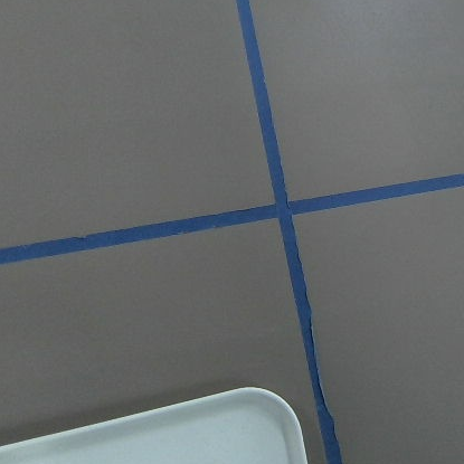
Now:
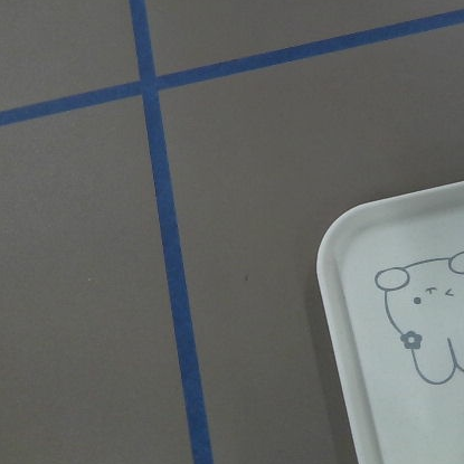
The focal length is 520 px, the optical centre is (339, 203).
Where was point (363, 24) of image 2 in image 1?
out of view
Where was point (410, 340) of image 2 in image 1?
out of view
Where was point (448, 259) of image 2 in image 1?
out of view
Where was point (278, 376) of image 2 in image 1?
out of view
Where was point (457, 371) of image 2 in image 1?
out of view
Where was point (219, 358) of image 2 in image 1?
out of view
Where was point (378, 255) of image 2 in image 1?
out of view
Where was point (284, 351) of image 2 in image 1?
out of view
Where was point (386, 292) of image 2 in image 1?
out of view
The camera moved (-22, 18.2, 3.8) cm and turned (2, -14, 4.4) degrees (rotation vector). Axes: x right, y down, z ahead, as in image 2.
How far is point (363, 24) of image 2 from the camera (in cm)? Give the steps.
Match in image 1: out of view, so can't triangulate
Estimated depth ~ 32.8 cm
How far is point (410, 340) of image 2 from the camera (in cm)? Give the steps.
Match in image 1: out of view, so can't triangulate
Estimated depth ~ 27.1 cm
